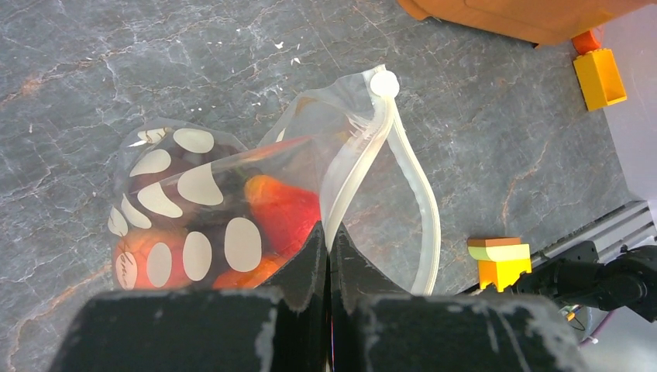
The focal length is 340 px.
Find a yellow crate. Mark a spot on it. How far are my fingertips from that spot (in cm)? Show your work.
Where the fingertips would meet: pixel (329, 229), depth ~ 14.9 cm
Yellow crate: pixel (598, 75), depth ~ 57.8 cm
Forward = object depth - fingertip depth = 57.8 - 14.9 = 42.9 cm
Right of the fingertips ~ 46.3 cm
Down from the fingertips ~ -21.3 cm
Straight-line distance = sqrt(forward**2 + right**2 + down**2) = sqrt(42.9**2 + 46.3**2 + (-21.3)**2) = 66.6 cm
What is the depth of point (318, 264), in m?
0.10
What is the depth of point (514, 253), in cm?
43.9
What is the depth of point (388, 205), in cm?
40.9
